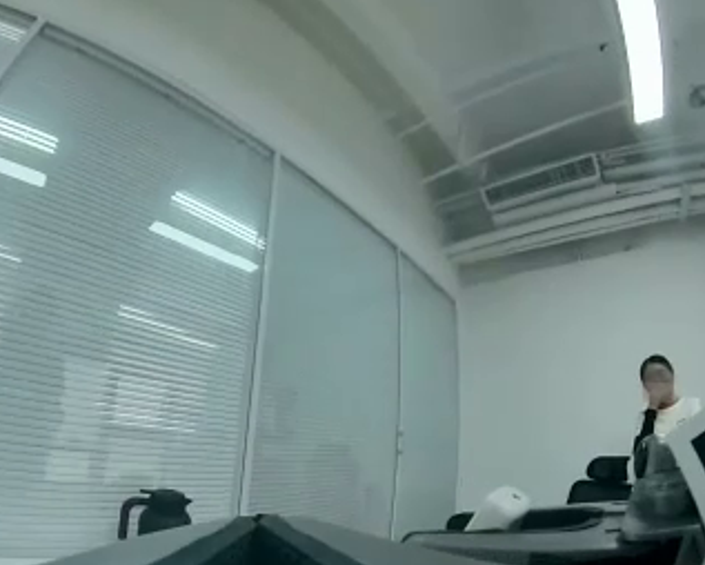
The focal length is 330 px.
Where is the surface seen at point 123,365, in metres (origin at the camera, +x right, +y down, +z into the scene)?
(-0.620, 0.216, 0.754)

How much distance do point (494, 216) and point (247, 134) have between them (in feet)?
6.848

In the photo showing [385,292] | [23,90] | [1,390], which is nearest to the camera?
[1,390]

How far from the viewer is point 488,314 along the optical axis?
2.967 metres

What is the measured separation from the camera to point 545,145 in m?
2.926

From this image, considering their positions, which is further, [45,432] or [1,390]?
[45,432]

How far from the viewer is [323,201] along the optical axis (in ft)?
5.787

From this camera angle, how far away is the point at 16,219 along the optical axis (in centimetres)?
61.0

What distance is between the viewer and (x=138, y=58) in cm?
105.0

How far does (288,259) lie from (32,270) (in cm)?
96.3

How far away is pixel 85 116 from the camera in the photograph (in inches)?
33.11

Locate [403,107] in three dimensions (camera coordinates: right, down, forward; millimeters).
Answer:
(449, -1407, 2713)

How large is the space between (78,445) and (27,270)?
488 mm

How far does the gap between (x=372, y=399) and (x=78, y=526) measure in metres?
1.397

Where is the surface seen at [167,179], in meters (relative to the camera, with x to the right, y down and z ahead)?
(-0.613, -0.383, 1.042)

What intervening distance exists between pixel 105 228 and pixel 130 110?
0.494 m

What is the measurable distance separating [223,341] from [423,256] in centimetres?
190.1

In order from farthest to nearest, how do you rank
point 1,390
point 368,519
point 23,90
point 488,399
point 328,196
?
point 488,399, point 328,196, point 368,519, point 23,90, point 1,390

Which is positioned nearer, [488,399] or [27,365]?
[27,365]

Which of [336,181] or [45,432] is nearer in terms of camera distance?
[45,432]

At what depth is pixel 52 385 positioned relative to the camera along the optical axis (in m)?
0.584

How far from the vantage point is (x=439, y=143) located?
118.34 inches

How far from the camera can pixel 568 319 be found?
2.647m
